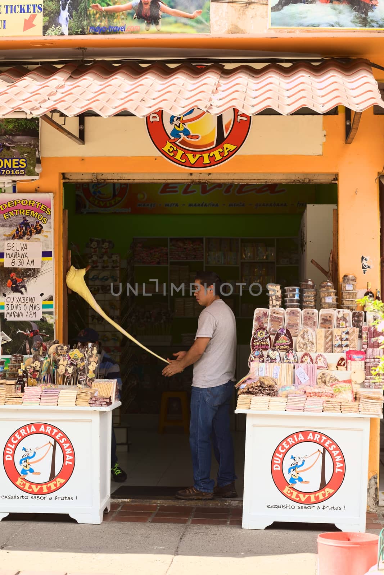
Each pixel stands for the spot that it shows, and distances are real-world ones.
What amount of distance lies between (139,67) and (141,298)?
511cm

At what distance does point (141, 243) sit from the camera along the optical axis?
1060 centimetres

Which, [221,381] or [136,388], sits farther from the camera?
[136,388]

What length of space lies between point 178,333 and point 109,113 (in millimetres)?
6308

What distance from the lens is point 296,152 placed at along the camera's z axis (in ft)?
20.8

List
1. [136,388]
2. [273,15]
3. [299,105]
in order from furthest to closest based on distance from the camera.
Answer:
[136,388]
[273,15]
[299,105]

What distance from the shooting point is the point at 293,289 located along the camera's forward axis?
600 centimetres

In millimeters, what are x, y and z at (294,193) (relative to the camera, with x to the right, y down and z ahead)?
(1554, -1431, 10500)

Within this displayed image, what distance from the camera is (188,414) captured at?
927 cm

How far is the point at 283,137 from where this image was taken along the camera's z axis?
20.9 feet

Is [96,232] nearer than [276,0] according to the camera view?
No

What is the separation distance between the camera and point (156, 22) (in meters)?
5.70

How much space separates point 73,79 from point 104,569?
3.61 m

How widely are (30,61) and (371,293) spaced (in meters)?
3.69

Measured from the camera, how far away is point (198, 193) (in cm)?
1059

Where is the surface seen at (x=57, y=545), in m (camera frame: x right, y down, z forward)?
(-0.95, 1.82, 4.89)

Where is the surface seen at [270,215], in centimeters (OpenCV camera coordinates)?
(122, -112, 1071)

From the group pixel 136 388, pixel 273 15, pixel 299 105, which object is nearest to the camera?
pixel 299 105

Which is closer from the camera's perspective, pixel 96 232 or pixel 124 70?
pixel 124 70

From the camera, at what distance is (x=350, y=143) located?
6289 mm

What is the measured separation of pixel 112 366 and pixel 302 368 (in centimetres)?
225

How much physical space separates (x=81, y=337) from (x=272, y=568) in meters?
3.13

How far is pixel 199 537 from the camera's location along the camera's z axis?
16.6 feet
